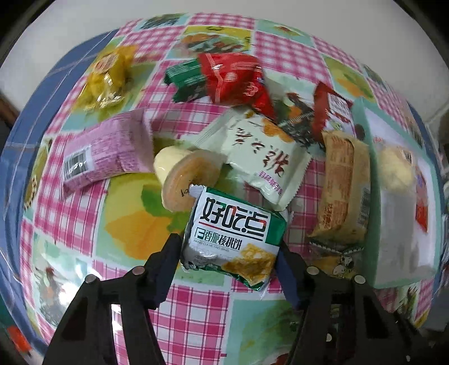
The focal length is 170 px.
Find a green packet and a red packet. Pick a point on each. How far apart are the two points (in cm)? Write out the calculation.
Green packet: at (233, 237), depth ~ 9.8 cm
Red packet: at (236, 81), depth ~ 10.9 cm
Offset across the image ~ 10.9 cm
Depth offset = 10.9 - 9.8 = 1.1 cm
Total distance = sqrt(offset across the image**2 + depth offset**2) = sqrt(10.9**2 + 1.1**2) = 11.0 cm
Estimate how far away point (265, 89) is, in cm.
12.3
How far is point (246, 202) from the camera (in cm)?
10.6
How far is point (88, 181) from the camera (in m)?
0.112
